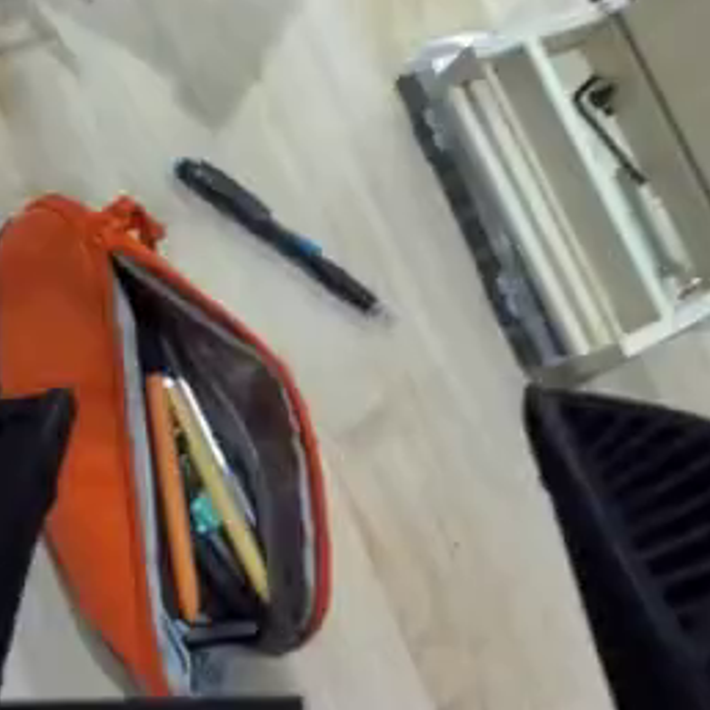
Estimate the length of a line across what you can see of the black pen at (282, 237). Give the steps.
True span ≈ 13.3 cm
Opposite edges: (179, 160), (380, 310)
Span in pixels = √((380 − 179)² + (310 − 160)²) = 251 px
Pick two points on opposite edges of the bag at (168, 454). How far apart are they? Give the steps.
True span ≈ 20.5 cm
Opposite edges: (76, 203), (238, 641)
Span in pixels = √((238 − 76)² + (641 − 203)²) = 467 px
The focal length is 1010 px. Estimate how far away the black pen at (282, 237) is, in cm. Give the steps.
Depth = focal length × true span / span in pixels = 1010 × 13.3 / 251 = 53.5 cm
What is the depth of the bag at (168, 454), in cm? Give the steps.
Depth = focal length × true span / span in pixels = 1010 × 20.5 / 467 = 44.3 cm
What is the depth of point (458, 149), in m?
0.56
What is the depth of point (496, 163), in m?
0.55
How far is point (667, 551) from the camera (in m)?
0.13
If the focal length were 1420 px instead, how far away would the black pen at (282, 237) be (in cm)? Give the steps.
Depth = focal length × true span / span in pixels = 1420 × 13.3 / 251 = 75.2 cm
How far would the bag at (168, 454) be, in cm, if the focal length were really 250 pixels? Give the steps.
Depth = focal length × true span / span in pixels = 250 × 20.5 / 467 = 11.0 cm
